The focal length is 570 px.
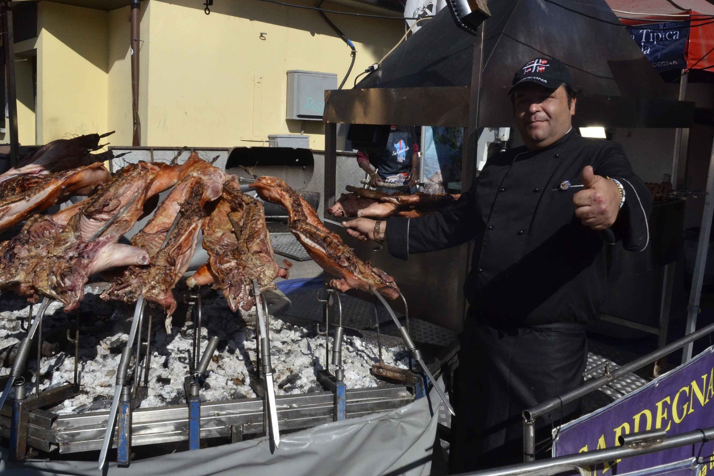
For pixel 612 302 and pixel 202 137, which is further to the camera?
pixel 202 137

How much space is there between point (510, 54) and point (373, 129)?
180 cm

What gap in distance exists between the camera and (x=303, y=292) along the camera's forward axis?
6441 mm

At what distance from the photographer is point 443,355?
3.47 metres

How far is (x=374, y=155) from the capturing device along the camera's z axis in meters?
7.57

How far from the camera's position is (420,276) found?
373 centimetres

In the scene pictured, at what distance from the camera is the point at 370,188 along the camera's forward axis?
19.0 feet

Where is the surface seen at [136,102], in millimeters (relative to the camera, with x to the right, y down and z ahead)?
(-3161, -1944, 8117)

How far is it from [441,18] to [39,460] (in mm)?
4311

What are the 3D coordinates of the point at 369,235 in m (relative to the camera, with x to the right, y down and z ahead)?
(0.08, -0.01, 3.52)

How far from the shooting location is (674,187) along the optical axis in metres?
5.30

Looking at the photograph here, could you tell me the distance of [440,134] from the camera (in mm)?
9141

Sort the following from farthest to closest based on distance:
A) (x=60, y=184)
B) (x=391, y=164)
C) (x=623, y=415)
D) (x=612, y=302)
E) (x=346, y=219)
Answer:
(x=391, y=164) → (x=612, y=302) → (x=346, y=219) → (x=60, y=184) → (x=623, y=415)

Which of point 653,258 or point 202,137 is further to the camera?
point 202,137

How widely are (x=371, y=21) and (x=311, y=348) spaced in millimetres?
8450

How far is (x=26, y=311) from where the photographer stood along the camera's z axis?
13.5 feet

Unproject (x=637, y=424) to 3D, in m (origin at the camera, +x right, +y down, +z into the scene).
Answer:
(1.14, 0.76, 2.30)

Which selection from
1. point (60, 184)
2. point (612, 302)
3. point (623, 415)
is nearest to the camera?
point (623, 415)

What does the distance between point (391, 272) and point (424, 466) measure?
4.43 ft

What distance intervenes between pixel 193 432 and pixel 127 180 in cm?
145

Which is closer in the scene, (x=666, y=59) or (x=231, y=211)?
(x=231, y=211)

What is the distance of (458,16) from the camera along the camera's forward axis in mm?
3236

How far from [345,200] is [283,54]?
20.6 ft
